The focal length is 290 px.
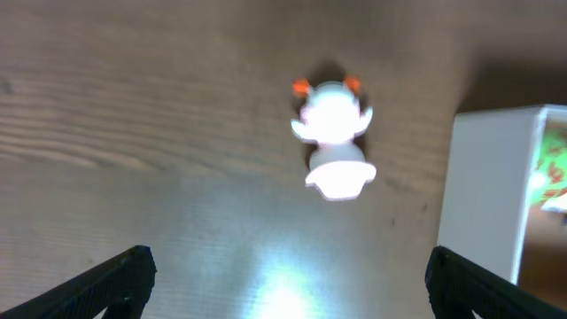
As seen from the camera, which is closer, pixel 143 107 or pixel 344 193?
pixel 344 193

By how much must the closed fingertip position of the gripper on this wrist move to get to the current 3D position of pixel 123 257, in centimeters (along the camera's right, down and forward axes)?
(-4.5, -0.6, -1.4)

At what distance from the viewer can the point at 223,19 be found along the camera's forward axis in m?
0.292

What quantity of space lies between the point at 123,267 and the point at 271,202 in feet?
0.769

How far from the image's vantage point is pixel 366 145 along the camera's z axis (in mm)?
310

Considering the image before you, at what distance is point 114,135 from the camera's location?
0.979ft

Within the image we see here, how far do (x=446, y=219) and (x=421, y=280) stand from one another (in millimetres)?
78

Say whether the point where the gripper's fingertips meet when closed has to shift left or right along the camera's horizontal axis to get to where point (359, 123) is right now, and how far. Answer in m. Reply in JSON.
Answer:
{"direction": "right", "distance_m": 0.074}

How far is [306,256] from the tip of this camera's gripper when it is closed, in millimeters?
235

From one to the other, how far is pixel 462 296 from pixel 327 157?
7.35 inches

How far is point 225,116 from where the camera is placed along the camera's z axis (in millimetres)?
301

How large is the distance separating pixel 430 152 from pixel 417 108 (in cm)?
5.0

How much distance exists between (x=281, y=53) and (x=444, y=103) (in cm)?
18.3

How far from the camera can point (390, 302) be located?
1.068 feet

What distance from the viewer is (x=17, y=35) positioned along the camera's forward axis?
286 mm

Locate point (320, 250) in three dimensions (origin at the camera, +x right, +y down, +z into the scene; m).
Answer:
(0.038, 0.099, 0.317)

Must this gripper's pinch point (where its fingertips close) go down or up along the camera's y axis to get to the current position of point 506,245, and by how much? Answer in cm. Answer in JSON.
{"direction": "down", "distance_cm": 3.4}

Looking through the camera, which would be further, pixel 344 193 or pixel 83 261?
pixel 83 261

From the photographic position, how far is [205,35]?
293mm

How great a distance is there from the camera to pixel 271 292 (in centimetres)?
31.9

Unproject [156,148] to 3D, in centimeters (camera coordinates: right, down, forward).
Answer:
(-13.6, -1.2, 30.1)

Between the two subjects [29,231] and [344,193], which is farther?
[29,231]

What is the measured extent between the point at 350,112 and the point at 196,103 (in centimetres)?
15.7

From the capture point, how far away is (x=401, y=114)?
308 millimetres

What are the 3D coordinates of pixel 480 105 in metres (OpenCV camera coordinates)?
(0.212, -0.060, 0.310)
